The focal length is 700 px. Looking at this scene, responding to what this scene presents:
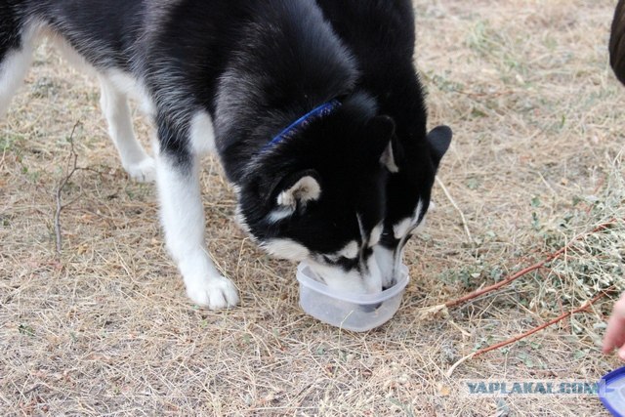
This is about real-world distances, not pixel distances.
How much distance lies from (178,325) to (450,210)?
1900mm

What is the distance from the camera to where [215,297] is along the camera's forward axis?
3654 millimetres

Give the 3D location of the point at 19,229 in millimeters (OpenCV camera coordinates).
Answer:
(-1759, 123, 4203)

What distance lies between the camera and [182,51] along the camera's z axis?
11.1 feet

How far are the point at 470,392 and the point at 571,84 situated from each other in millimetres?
3659

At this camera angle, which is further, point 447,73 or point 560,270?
point 447,73

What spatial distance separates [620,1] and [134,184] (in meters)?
3.20

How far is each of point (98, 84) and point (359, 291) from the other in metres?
3.61

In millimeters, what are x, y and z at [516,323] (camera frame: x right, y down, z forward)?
(1022, 579, 3520)

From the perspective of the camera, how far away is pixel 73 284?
3805mm

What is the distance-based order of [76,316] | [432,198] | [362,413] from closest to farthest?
[362,413]
[76,316]
[432,198]

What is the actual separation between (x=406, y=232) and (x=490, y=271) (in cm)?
65

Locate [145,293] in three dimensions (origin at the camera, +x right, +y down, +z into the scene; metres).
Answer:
(-0.90, 0.46, 3.77)

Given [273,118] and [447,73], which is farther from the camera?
[447,73]

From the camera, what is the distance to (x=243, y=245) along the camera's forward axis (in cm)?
414

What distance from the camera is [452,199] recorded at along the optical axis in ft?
14.9

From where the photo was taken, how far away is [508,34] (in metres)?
6.64

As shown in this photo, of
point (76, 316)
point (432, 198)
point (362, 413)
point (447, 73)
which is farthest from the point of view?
point (447, 73)

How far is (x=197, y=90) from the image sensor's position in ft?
11.2

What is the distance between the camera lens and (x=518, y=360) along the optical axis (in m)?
3.30

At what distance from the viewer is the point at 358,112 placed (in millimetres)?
2977

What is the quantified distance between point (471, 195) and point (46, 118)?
325cm

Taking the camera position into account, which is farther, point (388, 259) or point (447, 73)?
point (447, 73)
